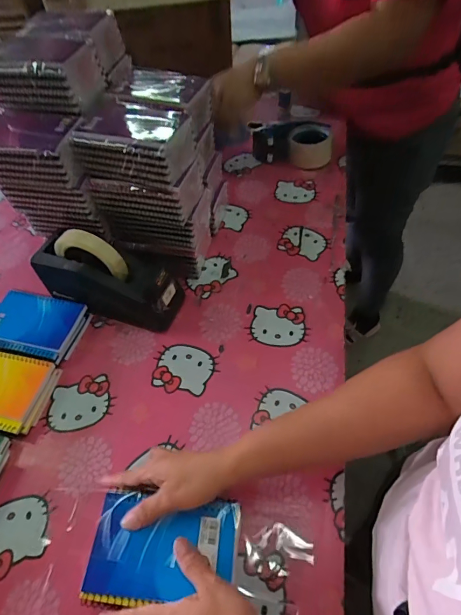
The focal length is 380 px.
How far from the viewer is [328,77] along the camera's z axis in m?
0.747

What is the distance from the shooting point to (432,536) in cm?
24.9

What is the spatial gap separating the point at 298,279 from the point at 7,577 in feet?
1.693

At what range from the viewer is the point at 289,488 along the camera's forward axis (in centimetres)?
43.5

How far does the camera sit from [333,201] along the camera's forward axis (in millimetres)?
716

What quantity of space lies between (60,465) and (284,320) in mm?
347

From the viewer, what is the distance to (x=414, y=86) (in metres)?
0.785

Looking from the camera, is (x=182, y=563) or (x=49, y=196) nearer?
(x=182, y=563)

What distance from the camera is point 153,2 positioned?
831mm

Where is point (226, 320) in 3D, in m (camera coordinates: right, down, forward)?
(-0.006, 0.019, 0.568)

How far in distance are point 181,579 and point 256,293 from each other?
38.2 centimetres

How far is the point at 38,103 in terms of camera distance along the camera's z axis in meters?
0.512

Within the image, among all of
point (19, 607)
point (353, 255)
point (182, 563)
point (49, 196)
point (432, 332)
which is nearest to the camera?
point (182, 563)

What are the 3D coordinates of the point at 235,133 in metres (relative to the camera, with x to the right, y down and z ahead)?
(0.009, -0.344, 0.752)

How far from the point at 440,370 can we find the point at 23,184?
54.2 cm

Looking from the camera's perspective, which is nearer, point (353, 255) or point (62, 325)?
point (62, 325)

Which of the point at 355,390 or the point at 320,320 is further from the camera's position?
the point at 320,320

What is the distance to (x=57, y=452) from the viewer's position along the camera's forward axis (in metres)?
0.466

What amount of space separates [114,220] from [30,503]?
0.377m

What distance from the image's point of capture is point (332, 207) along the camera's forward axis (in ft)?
2.316

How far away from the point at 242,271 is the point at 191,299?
0.100 m

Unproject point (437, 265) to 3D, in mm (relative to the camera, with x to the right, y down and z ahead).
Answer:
(975, -199, 1795)

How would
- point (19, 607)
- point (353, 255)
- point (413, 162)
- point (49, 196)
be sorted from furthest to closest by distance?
point (353, 255)
point (413, 162)
point (49, 196)
point (19, 607)
